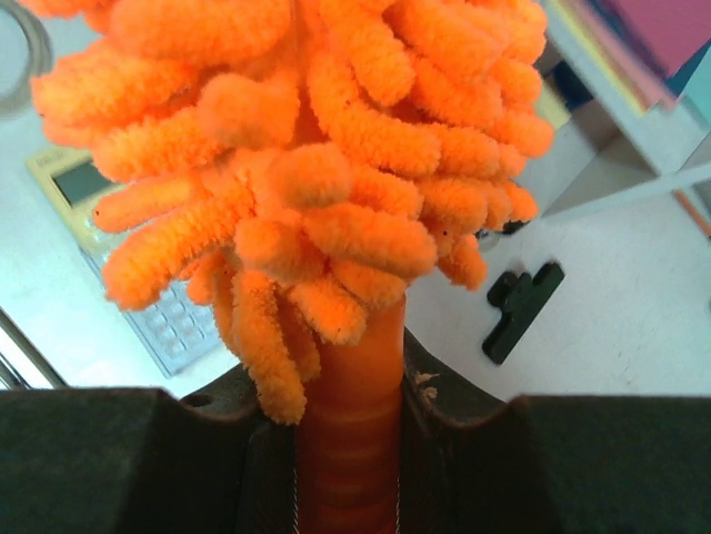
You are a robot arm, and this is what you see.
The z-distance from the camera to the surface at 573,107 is 0.386 meters.
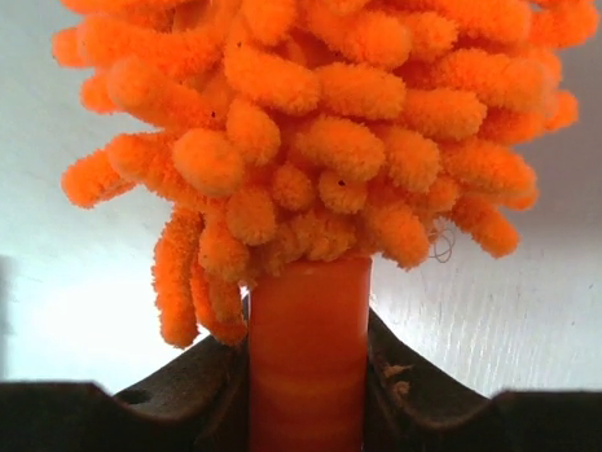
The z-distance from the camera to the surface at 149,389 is 0.084 meters.
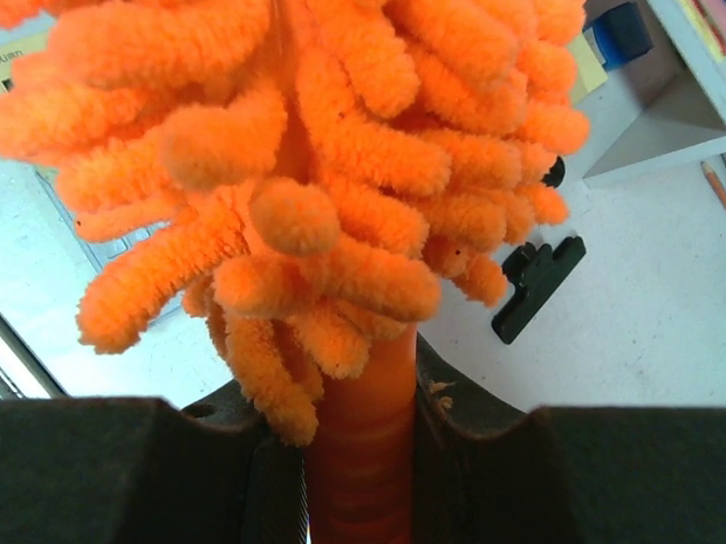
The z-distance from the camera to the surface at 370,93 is 0.063 meters.
